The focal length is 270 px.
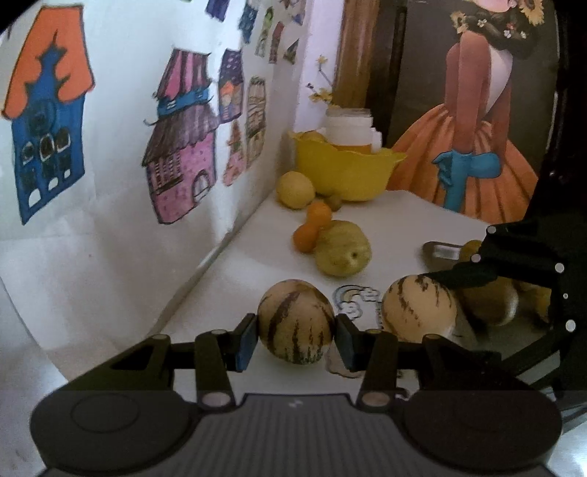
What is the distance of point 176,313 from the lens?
0.624 feet

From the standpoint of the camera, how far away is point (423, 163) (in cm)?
73.7

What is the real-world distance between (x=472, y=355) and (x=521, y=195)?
3.252 ft

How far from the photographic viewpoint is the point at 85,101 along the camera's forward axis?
71mm

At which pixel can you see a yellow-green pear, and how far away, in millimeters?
(343, 253), 243 millimeters

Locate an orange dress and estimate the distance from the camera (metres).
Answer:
(473, 128), 0.641 metres

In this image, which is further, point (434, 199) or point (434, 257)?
point (434, 199)

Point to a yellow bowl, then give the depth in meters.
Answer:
(345,173), 0.406 meters

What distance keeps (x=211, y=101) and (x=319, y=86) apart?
40.8cm

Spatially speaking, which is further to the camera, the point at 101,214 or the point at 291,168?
the point at 291,168

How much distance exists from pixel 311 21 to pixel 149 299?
1.980 feet

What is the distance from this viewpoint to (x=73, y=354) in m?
0.08

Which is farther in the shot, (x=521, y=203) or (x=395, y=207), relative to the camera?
(x=521, y=203)

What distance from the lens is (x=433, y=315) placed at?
141 millimetres

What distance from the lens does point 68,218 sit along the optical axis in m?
0.08

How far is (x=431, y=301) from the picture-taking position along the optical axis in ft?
0.48

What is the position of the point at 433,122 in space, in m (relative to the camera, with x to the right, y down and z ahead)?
(0.411, -0.392, 0.666)

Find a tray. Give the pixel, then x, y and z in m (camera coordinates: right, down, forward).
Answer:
(502, 340), at (0.213, 0.088, 0.209)

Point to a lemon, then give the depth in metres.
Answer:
(295,189), 0.385 metres

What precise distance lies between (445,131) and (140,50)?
834 mm

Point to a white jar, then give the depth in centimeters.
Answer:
(350, 128), 40.5 centimeters

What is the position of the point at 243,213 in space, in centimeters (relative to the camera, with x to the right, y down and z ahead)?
(-6.1, -4.8, 31.4)

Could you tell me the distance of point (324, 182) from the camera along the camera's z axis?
0.43m
